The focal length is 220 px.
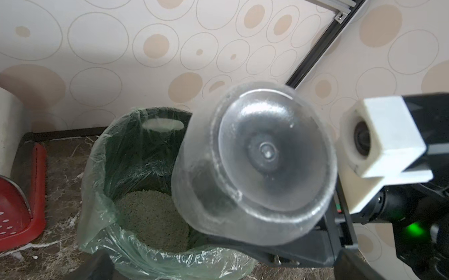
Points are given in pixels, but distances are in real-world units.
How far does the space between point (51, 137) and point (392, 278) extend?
1.012 metres

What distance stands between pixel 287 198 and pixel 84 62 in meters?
0.490

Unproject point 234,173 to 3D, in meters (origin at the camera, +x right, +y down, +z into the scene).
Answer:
(0.004, 0.012, 0.088)

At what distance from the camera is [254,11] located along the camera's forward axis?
1.774ft

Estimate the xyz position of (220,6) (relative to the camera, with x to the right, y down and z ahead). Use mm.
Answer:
(-8, -278, 490)

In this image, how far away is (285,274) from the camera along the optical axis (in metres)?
0.536

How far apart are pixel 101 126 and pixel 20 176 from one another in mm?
279

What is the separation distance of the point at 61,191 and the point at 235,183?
477mm

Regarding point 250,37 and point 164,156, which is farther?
point 250,37

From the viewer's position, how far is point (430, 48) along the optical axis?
22.16 inches

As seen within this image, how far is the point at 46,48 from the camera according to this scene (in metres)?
0.387

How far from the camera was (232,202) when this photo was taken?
85 mm

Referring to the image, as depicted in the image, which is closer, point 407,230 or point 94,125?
point 407,230

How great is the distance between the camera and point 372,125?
0.357 feet

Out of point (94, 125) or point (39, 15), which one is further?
point (94, 125)

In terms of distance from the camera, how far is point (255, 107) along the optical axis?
98mm

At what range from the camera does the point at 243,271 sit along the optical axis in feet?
0.870
